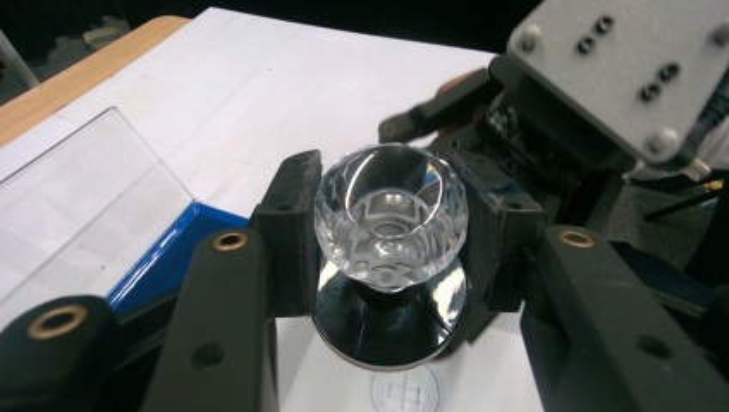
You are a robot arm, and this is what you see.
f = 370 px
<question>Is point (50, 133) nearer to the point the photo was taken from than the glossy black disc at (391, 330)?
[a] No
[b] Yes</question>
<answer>a</answer>
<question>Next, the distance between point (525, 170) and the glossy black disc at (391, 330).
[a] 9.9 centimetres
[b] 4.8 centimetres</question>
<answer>a</answer>
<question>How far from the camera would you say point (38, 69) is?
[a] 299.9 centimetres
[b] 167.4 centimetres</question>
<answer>b</answer>
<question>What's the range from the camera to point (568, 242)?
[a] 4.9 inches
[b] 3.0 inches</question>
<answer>b</answer>
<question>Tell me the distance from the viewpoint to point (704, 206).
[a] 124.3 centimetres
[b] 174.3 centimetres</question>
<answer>a</answer>
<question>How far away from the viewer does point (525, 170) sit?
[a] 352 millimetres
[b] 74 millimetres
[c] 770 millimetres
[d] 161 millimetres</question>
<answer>d</answer>
